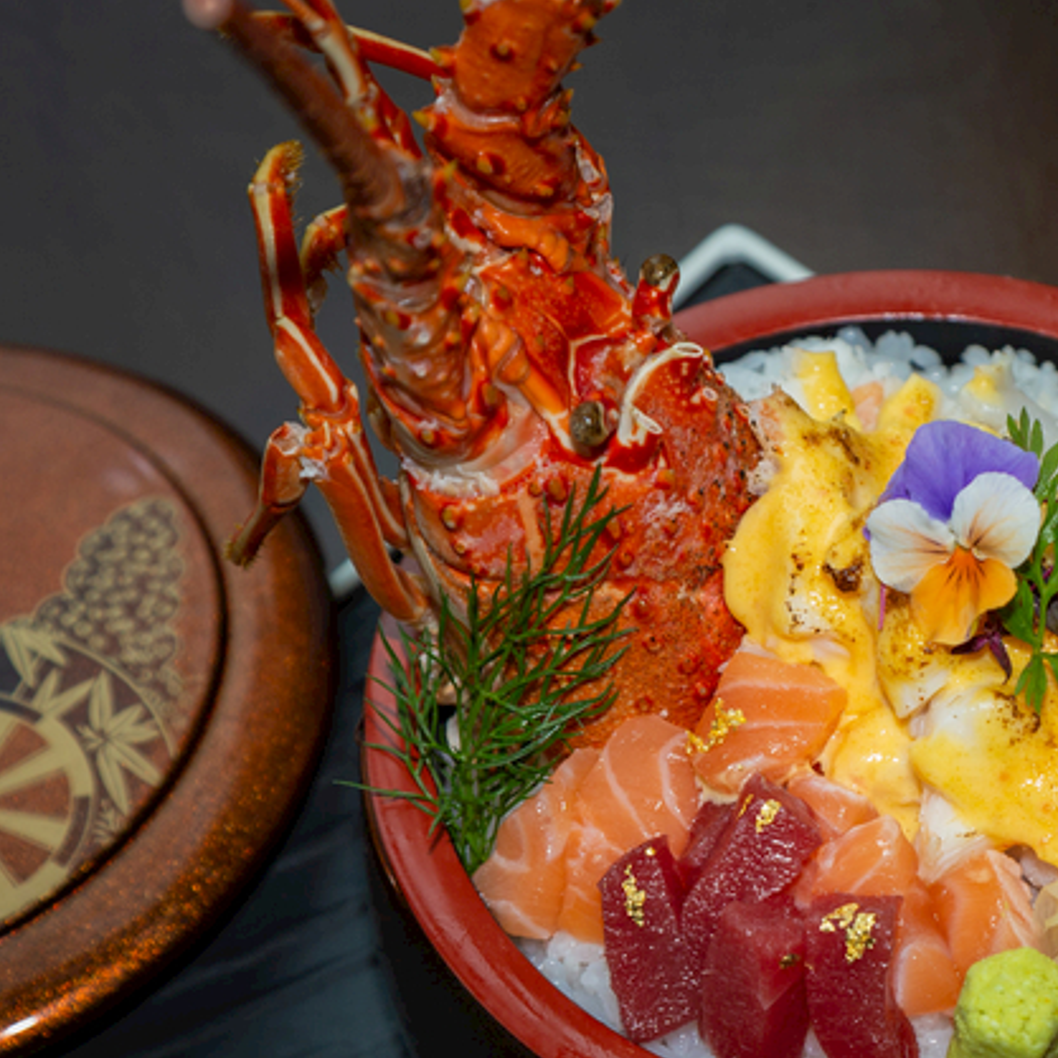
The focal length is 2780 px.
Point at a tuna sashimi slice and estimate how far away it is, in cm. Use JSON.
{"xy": [648, 942], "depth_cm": 45.2}
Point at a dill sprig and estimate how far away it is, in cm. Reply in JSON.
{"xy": [506, 678], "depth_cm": 46.5}
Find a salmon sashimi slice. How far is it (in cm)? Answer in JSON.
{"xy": [622, 813], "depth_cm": 46.7}
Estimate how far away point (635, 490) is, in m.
0.459
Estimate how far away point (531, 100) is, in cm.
43.2
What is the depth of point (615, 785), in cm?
47.0
